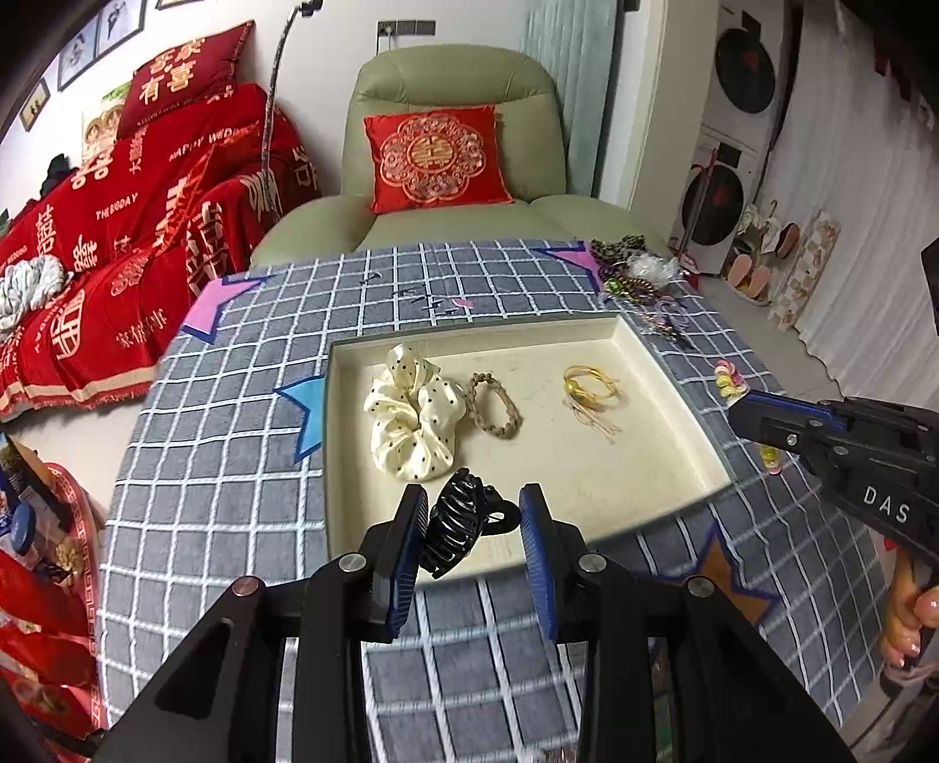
Find a cream tray and give the pixel. Write skip for anything that's not in the picture.

(664, 381)

Where along the depth axis is the grey checked tablecloth seen at (235, 458), counting from the camera in centimetres? Round it. Write skip for anything that's not in the picture.

25

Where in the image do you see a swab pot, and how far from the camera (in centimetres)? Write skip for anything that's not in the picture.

skip

